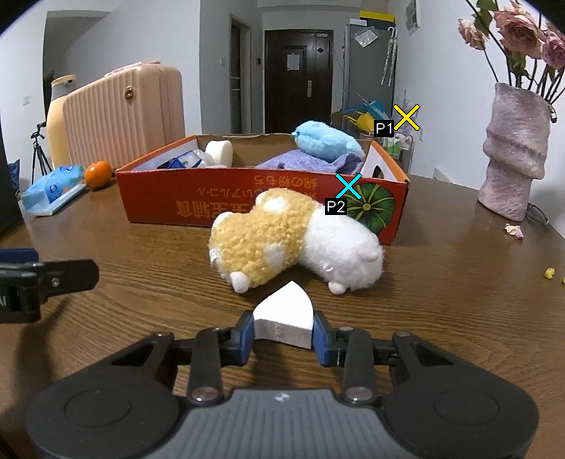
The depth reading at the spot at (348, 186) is 0.233 metres.
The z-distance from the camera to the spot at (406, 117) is 1.816 metres.
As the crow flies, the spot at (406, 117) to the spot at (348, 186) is 2.154 metres.
